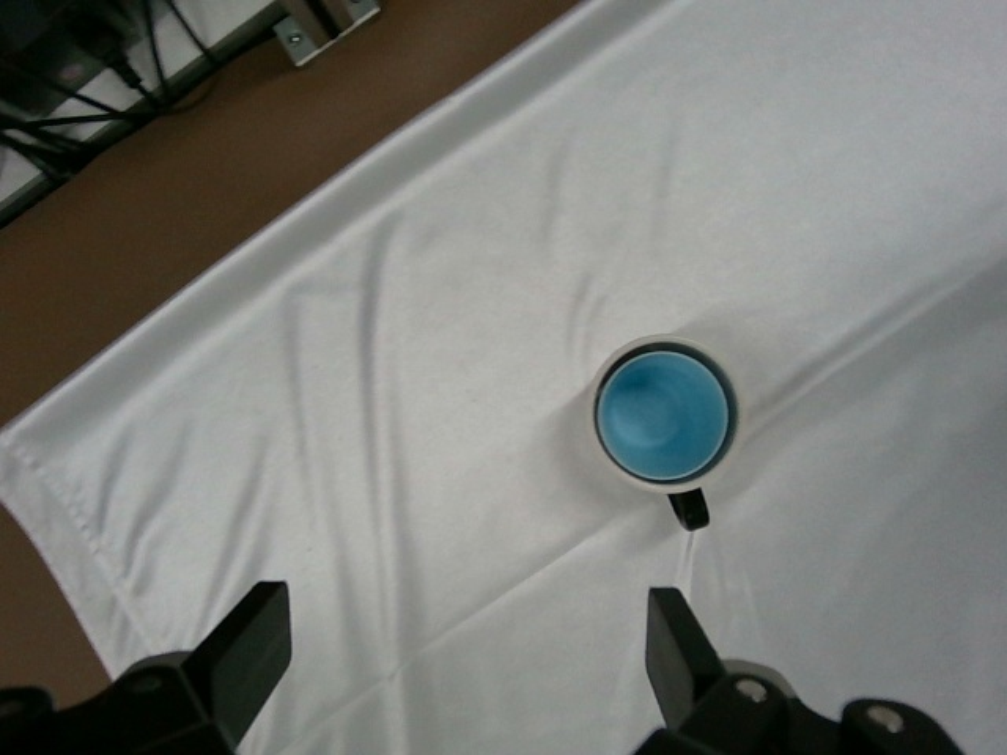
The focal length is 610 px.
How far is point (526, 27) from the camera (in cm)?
46.1
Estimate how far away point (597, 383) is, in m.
0.370
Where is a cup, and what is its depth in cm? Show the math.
Pixel: (663, 414)
Endpoints: (603, 367), (723, 461)
Size in pixels = √((723 − 603)² + (461 − 367)²) = 152 px
Physical size ≈ 8.8 cm
Distance = focal length × physical size / size in pixels = 610 × 8.8 / 152 = 35.3 cm
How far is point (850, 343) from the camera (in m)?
0.430
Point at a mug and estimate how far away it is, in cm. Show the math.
Pixel: (619, 364)
Endpoints: (603, 366), (723, 461)
Size in pixels = √((723 − 603)² + (461 − 366)²) = 153 px
Physical size ≈ 8.8 cm
Distance = focal length × physical size / size in pixels = 610 × 8.8 / 153 = 35.1 cm
